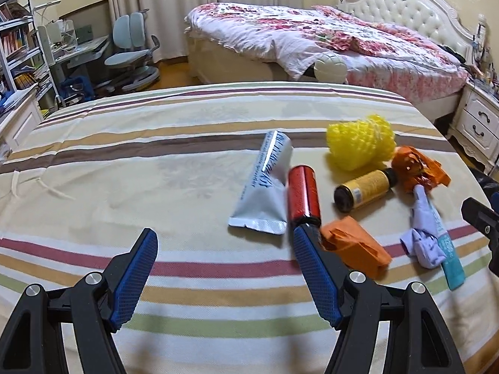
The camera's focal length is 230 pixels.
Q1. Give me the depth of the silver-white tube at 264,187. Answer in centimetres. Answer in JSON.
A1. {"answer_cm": 17.1}

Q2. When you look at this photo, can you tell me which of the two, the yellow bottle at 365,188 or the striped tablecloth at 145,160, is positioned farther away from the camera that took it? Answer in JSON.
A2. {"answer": "striped tablecloth"}

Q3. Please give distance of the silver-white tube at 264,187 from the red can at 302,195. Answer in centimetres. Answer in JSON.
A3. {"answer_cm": 3.0}

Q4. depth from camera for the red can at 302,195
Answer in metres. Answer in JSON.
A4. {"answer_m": 0.162}

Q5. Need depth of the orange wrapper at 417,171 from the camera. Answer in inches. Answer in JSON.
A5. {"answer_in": 6.1}

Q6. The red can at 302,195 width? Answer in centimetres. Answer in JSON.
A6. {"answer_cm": 2.4}

